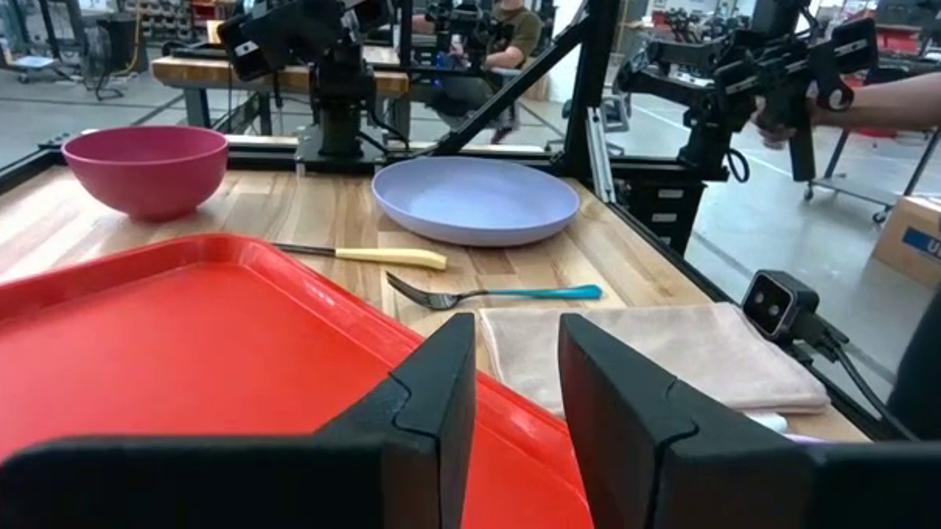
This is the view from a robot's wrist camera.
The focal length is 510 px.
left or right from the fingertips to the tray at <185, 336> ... Left.
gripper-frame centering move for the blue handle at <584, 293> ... Right 8.9 cm, down 14.3 cm.
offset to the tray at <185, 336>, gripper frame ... Left 22.6 cm, down 12.9 cm, forward 22.9 cm.
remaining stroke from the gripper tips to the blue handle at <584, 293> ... 34.0 cm.
